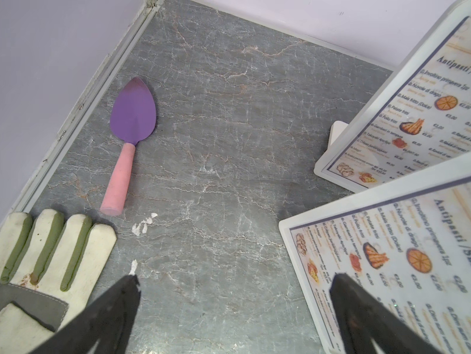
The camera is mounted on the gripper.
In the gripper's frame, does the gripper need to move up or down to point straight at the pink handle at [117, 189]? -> down
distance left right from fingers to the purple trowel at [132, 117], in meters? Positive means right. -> -0.158
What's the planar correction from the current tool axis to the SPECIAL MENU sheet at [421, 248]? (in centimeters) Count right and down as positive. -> 14.0, 2.3
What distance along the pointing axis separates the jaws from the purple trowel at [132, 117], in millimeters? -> 264
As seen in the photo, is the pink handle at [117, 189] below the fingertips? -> no
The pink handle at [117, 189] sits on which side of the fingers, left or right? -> left
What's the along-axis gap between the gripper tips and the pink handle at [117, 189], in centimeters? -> 16.4
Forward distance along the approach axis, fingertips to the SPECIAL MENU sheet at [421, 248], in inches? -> 1.7
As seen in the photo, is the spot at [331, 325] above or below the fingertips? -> below
